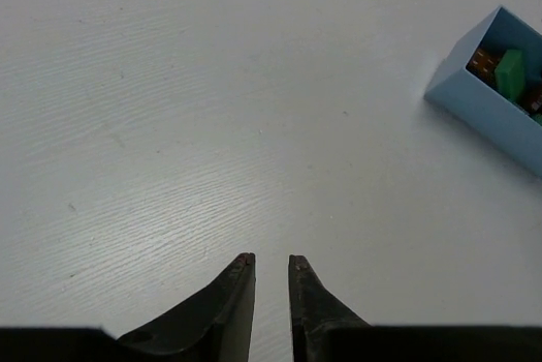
forward TCP travel left to the green cube at (510,71): 0.27 meters
the blue box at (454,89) distance along gripper axis: 0.27 meters
sideways move to the green cube at (510,71): 0.22 meters right
